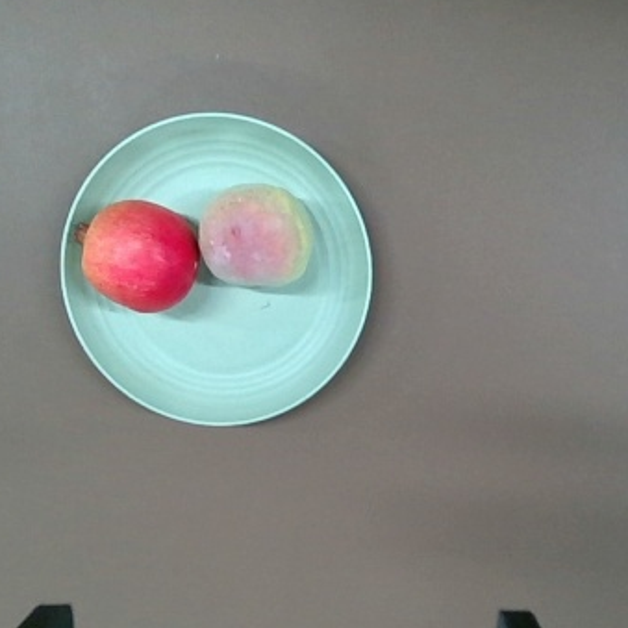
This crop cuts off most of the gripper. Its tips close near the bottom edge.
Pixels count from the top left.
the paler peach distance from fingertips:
0.348 m
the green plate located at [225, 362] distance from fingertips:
0.401 m
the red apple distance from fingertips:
0.361 m
